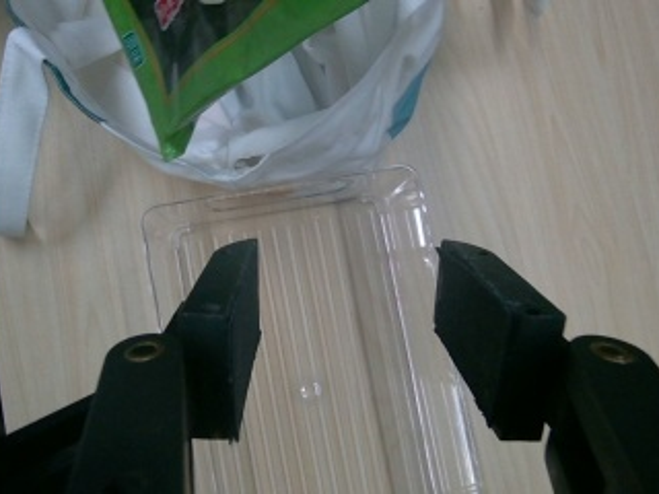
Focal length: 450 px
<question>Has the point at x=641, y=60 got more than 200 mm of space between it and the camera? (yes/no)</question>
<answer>yes</answer>
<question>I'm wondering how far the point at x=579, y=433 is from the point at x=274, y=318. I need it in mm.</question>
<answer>254 mm</answer>
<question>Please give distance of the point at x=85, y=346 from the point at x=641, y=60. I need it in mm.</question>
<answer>476 mm</answer>
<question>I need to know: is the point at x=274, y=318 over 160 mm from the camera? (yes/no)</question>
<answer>yes</answer>
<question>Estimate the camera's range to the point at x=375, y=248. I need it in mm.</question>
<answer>324 mm</answer>
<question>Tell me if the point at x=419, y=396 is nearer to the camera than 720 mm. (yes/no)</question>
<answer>yes</answer>
